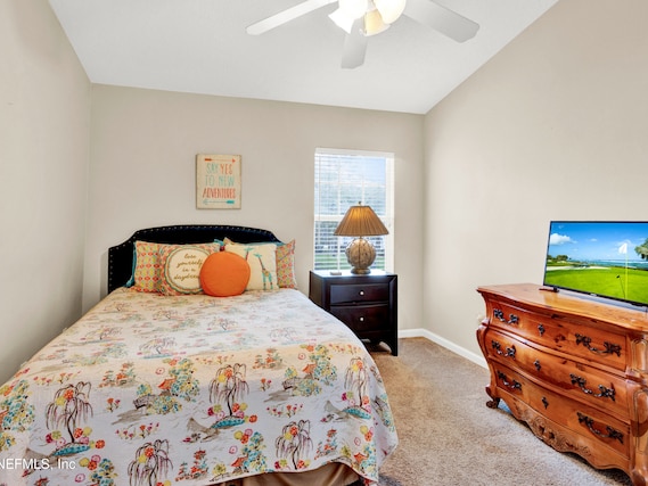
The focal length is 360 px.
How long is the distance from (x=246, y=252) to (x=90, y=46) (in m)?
1.88

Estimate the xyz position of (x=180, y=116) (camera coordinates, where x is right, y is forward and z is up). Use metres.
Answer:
(-1.30, 3.25, 1.14)

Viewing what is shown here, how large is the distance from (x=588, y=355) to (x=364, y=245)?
6.27 ft

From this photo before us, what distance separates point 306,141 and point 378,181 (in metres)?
0.88

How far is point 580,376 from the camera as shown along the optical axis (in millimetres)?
1770

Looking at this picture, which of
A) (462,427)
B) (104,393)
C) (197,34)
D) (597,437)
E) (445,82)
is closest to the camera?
(104,393)

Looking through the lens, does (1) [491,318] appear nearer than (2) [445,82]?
Yes

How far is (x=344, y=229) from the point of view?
10.8ft

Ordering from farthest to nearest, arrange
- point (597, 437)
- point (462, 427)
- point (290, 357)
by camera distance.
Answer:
point (462, 427) → point (597, 437) → point (290, 357)

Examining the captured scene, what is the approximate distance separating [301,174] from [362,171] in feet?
2.25

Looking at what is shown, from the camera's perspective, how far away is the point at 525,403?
6.86 feet

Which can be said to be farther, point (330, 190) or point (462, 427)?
point (330, 190)

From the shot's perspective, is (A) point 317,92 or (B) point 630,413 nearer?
(B) point 630,413

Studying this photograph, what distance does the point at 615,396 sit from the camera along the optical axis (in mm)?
1609

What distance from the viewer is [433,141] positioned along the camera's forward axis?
3.80m

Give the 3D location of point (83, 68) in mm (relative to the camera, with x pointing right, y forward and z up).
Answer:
(-1922, 2852, 1393)

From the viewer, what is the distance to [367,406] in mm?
1481

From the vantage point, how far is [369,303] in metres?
3.28

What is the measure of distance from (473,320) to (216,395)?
8.35 feet

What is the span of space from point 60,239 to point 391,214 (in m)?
2.94

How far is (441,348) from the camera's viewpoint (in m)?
3.53

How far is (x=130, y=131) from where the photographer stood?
314cm

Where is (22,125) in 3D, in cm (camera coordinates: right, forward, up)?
(-152, 179, 59)
